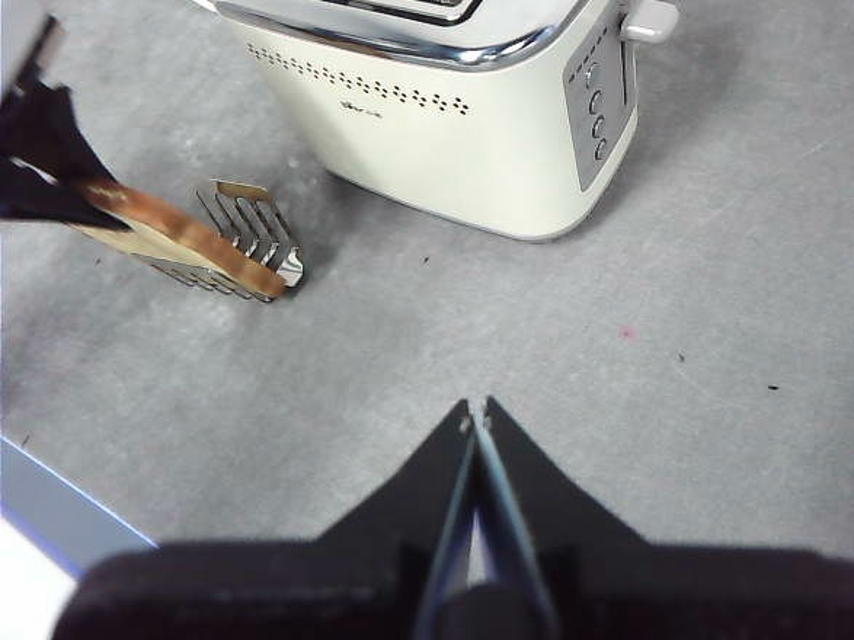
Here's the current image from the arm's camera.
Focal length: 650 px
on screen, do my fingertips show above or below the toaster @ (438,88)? In the camera image, the fingertips are below the toaster @ (438,88).
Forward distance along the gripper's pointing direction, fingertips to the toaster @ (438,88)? The toaster @ (438,88) lies ahead of the gripper tips, along the gripper axis, by 253 mm.
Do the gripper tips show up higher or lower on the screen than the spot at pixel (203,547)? The gripper tips are higher in the 2D image.
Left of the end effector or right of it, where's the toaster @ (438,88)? To grasp the toaster @ (438,88), the jaws have to slide left.
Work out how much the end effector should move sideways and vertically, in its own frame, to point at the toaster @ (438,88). The in-plane displacement from the gripper axis to the toaster @ (438,88) amounts to 20 mm left and 46 mm up.
